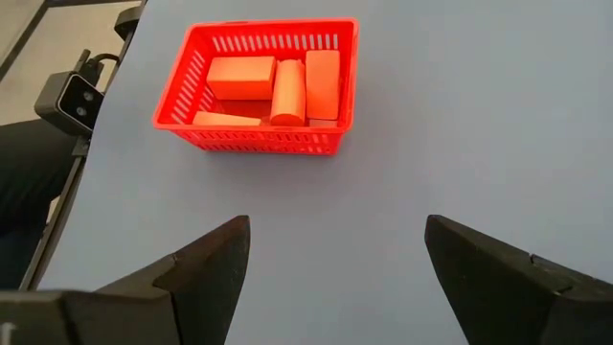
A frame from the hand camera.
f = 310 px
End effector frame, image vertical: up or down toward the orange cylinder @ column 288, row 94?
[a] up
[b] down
[a] up
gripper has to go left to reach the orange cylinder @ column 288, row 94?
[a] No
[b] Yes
[b] Yes
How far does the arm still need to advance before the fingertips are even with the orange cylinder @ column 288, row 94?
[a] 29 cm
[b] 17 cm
[b] 17 cm
